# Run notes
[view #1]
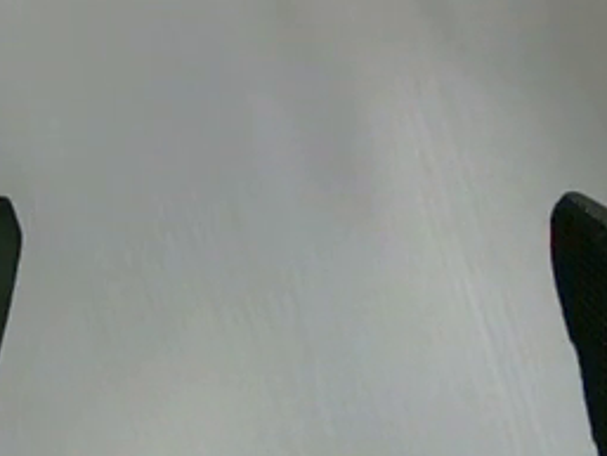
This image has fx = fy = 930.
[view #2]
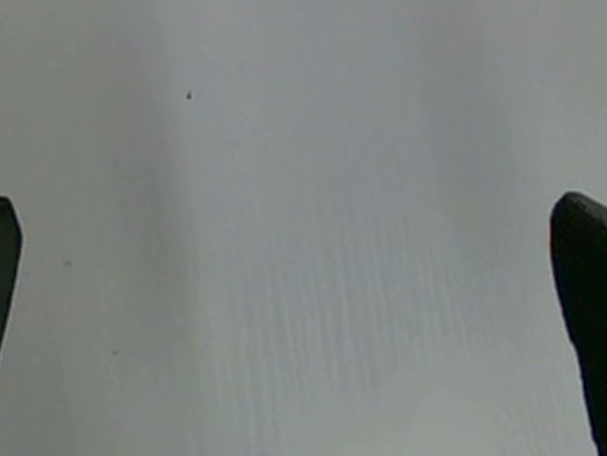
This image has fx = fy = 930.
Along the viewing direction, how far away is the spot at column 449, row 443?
0.361 m.
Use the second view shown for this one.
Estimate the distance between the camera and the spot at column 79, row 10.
0.363 m.
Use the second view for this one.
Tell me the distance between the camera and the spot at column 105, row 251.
0.365 m.
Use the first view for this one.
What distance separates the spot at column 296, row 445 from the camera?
0.378 m.
